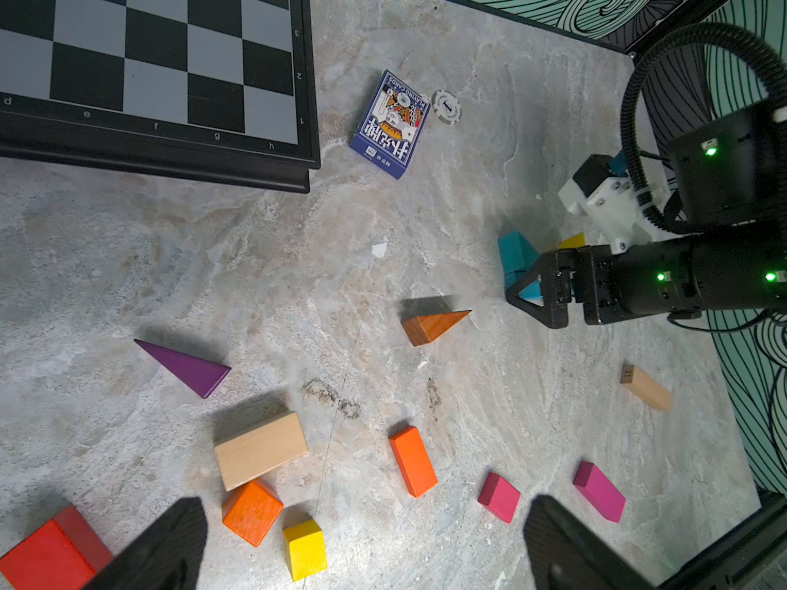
1. What's the minimum gripper opening that fits around the yellow block at (304, 549)? (in inches)
1.0 inches
2. narrower than 2 inches, the orange cube? Answer yes or no.
Yes
3. What is the distance between the camera and the beige block at (260, 449)? (in inches)
9.4 inches
4. Give me the depth of the orange cube. (in inches)
9.0 inches
5. The orange cuboid or the yellow block at (304, 549), farther from camera?
The orange cuboid
6. Where along the depth axis is the red block at (54, 560), counting from the camera? (in inches)
7.4 inches
